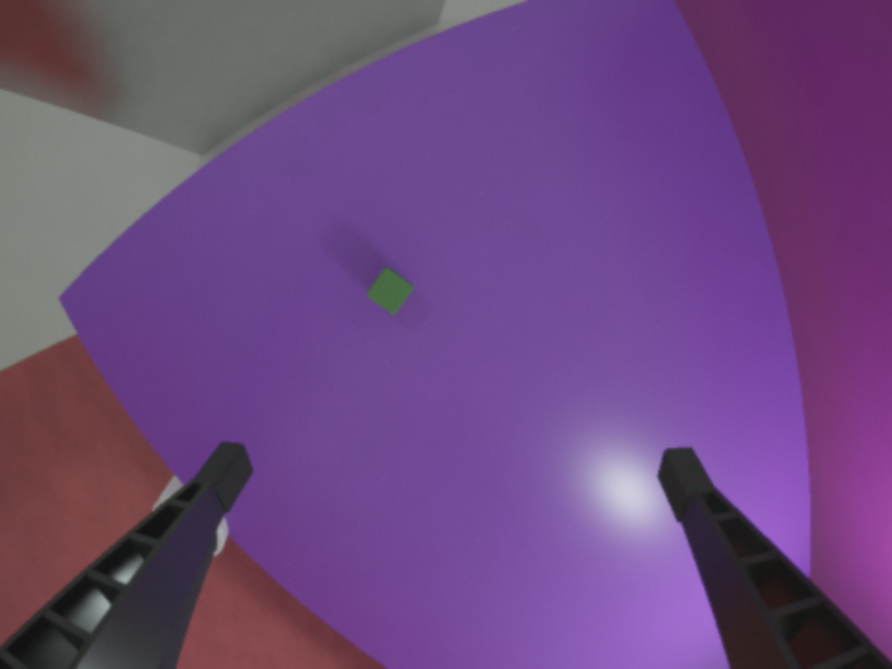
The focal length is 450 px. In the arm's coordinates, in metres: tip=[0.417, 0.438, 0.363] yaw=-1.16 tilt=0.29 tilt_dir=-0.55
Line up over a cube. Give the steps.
Cube: at (389, 290)
Spot straight below the gripper: (396, 287)
Offset right in the picture ≈ -0.007 m
Offset up in the picture ≈ -0.003 m
Picture right, in the arm's axes = (cos(yaw), sin(yaw)) = (cos(-1.16), sin(-1.16)) = (0.399, -0.917)
Picture up, in the arm's axes = (-sin(yaw), cos(yaw)) = (0.917, 0.399)
Move = offset right × picture right + offset up × picture up = -0.007 × (0.399, -0.917) + (-0.003) × (0.917, 0.399) = (-0.006, 0.005) m
Target = tip + move = (0.417, 0.438) + (-0.006, 0.005) = (0.411, 0.443) m
Length of the move = √((-0.006)² + 0.005²) = 0.008 m
Lined up before the move (within 0.02 m)? 0.008 < 0.02, so yes
